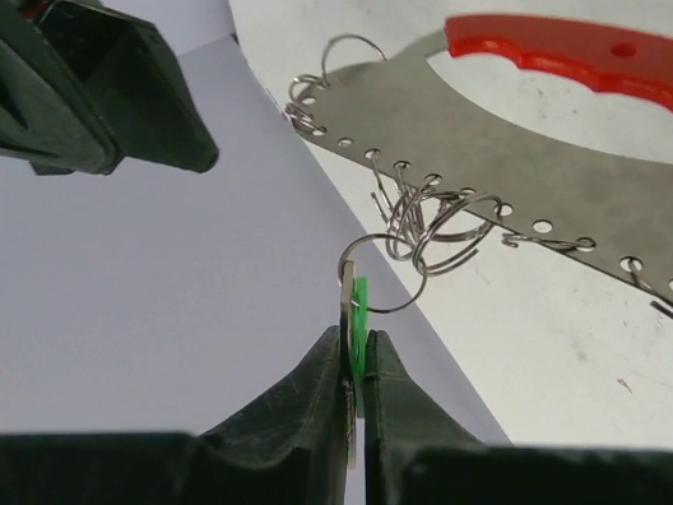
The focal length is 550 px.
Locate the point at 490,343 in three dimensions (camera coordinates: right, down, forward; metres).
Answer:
(0.145, 0.085, 0.504)

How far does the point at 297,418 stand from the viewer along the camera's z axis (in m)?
0.085

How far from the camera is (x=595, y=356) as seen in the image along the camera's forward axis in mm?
344

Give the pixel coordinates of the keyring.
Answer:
[620, 213]

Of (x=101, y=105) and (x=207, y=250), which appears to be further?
(x=207, y=250)

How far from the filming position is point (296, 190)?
784 millimetres

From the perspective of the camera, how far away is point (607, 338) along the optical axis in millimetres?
323

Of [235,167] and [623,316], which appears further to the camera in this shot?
[235,167]

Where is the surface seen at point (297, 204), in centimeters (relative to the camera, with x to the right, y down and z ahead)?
(-5.2, -6.5, 77.4)

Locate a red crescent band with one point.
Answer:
[659, 72]

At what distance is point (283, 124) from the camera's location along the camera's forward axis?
2.745 feet

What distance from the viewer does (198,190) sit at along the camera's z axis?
784 millimetres

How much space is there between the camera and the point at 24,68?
201 millimetres

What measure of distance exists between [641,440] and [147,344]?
55.0 cm

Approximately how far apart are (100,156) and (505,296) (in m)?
0.319

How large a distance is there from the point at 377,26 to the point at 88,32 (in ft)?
0.698

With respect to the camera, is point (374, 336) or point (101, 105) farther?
point (101, 105)

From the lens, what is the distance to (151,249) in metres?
0.743

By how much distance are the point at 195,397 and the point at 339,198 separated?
32.3 cm
